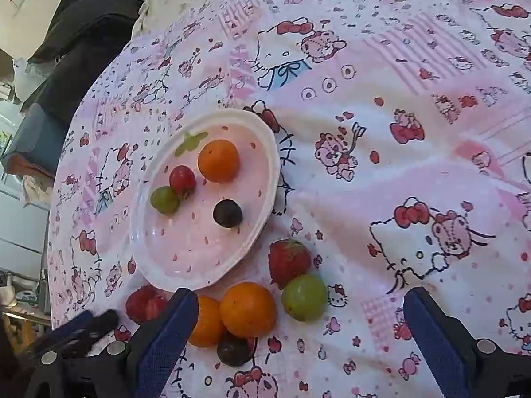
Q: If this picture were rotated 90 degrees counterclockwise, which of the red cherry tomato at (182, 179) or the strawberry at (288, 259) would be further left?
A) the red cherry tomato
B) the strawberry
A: A) the red cherry tomato
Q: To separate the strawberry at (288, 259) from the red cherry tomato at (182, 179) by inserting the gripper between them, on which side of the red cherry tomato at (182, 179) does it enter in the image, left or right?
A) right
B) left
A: A) right
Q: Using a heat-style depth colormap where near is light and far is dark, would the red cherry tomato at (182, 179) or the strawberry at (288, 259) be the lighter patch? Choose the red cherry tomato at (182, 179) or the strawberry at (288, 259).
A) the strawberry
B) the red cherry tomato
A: A) the strawberry
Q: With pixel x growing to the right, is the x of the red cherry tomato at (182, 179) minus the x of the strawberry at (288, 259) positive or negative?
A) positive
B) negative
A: B) negative
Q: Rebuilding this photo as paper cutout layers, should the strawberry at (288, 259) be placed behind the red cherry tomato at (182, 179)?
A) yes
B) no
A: B) no
